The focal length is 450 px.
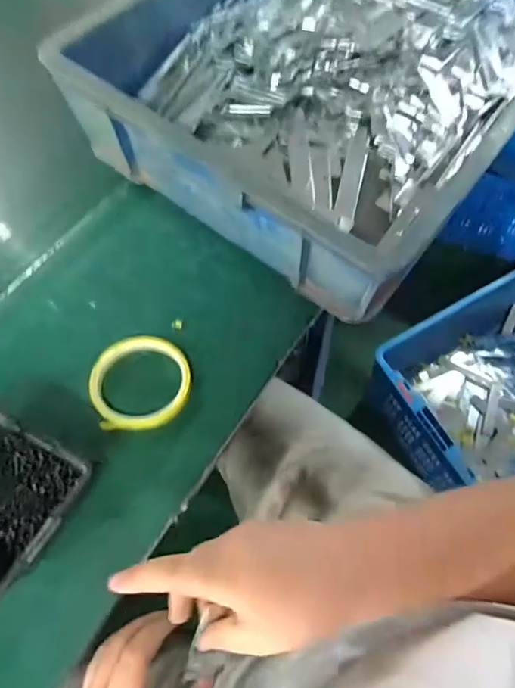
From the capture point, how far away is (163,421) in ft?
1.428

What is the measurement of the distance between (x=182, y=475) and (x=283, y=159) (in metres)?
0.383

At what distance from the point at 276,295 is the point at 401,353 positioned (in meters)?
0.817

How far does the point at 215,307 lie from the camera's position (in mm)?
485

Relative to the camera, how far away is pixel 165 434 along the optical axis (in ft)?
1.441

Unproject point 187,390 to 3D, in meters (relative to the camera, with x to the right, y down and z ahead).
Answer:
(-0.065, 0.045, 0.444)

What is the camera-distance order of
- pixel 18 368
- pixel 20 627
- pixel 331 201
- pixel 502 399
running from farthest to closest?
pixel 502 399 > pixel 331 201 > pixel 18 368 > pixel 20 627

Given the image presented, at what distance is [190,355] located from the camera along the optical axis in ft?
1.524

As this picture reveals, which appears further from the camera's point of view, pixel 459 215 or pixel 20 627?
pixel 459 215

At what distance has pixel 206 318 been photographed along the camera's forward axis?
18.95 inches

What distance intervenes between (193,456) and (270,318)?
16.1 centimetres

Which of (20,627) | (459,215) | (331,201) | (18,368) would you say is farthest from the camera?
(459,215)

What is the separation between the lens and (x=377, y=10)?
0.549m

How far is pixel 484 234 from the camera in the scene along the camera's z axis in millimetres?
1241

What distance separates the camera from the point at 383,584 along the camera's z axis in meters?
0.312

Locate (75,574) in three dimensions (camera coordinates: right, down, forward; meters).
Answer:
(-0.149, 0.194, 0.393)

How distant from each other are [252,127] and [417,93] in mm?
220

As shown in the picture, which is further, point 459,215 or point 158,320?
point 459,215

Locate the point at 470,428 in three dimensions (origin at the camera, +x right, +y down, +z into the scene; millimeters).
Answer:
(558, 217, 1106)

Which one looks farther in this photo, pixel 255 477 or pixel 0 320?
pixel 255 477

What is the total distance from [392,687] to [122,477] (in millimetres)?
274

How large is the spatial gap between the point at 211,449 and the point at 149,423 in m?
0.064

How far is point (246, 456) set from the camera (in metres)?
0.590
